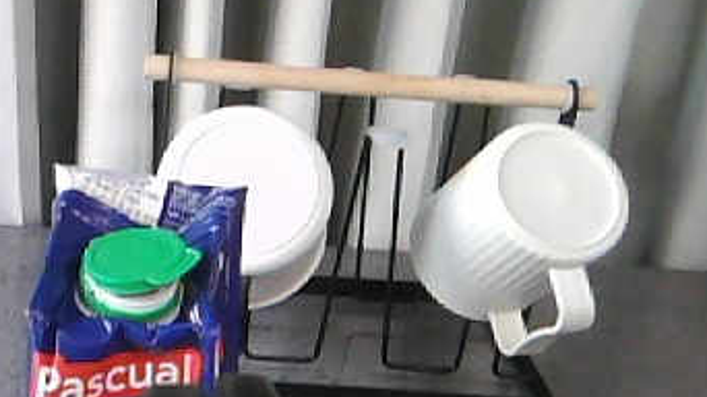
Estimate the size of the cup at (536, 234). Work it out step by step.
Actual span ≈ 11.5 cm
Opposite edges: (458, 313), (610, 161)
Apparent span = √((610 − 458)² + (313 − 161)²) = 215 px
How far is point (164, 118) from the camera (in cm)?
68.5
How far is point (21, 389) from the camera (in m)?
0.551
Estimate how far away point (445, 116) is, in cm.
70.9
